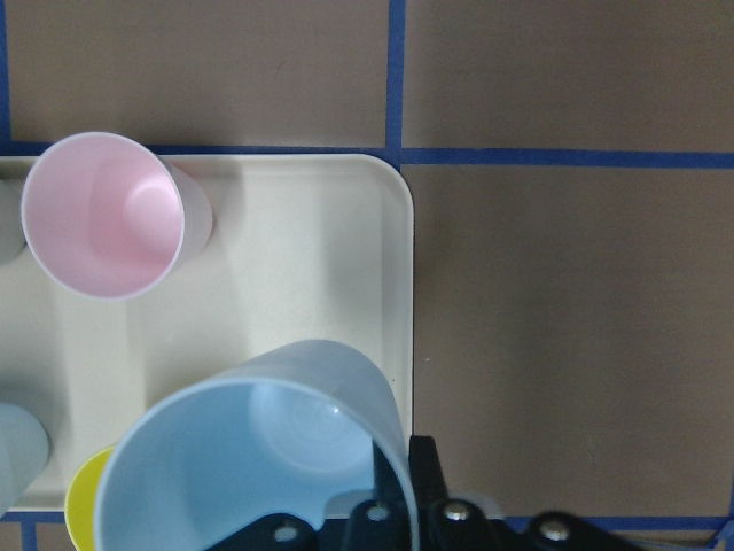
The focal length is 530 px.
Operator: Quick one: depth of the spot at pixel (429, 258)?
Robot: Depth: 33.7 centimetres.
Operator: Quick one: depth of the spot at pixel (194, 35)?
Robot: Depth: 31.9 centimetres.
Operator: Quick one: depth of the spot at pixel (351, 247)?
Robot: Depth: 33.3 centimetres.
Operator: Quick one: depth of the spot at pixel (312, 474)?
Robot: Depth: 20.7 centimetres.
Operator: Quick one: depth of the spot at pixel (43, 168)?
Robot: Depth: 24.6 centimetres.
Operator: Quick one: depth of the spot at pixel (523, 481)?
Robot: Depth: 35.5 centimetres.
